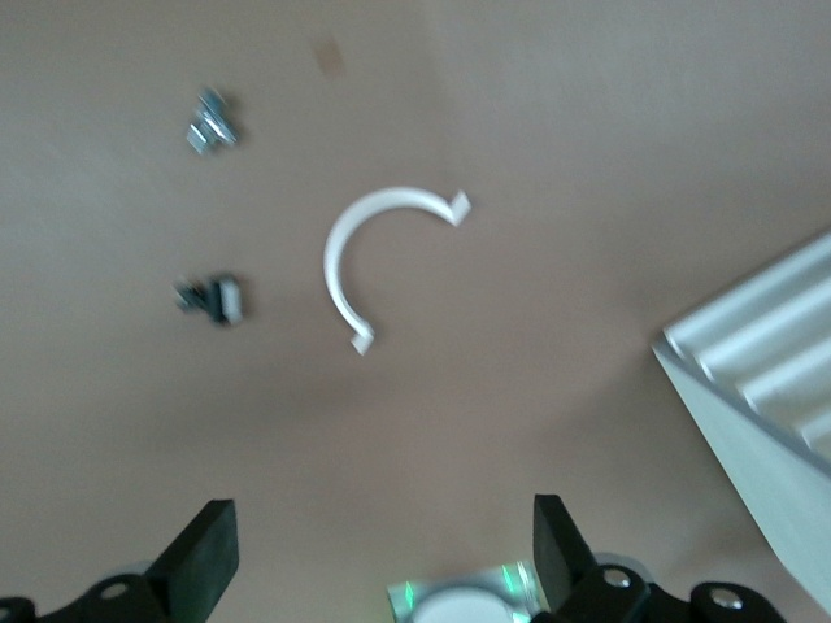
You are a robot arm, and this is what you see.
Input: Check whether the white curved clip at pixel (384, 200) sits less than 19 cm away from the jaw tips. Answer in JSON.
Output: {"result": false}
